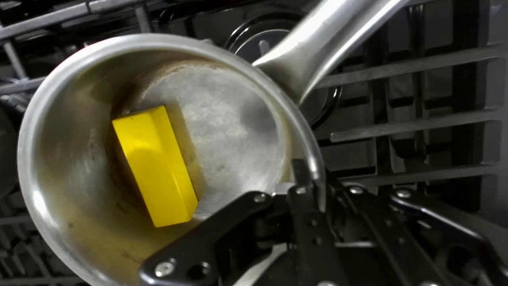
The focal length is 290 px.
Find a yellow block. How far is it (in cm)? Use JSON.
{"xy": [156, 167], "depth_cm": 19.9}
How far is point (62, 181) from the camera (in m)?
0.171
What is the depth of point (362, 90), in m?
0.284
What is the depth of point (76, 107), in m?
0.169
